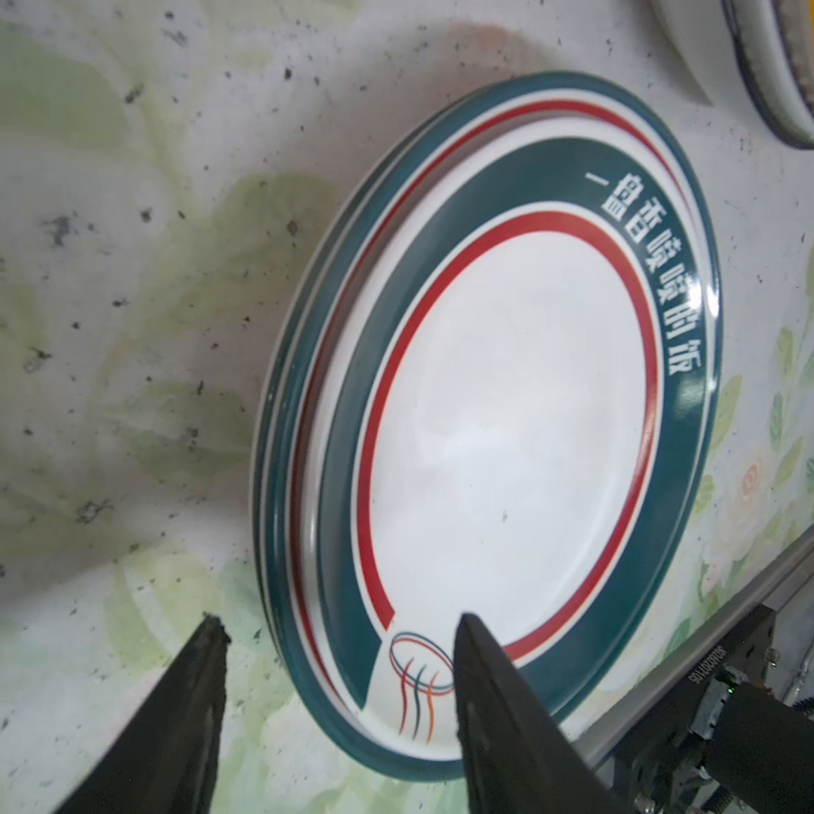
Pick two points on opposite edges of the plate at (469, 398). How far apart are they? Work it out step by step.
Real size ≈ 18.2 cm
Edge pixels: (382, 770), (587, 77)
Size in pixels = √((587 − 382)² + (770 − 77)²) = 723 px
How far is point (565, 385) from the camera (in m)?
0.167
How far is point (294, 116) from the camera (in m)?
0.118
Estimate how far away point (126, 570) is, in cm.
11.5
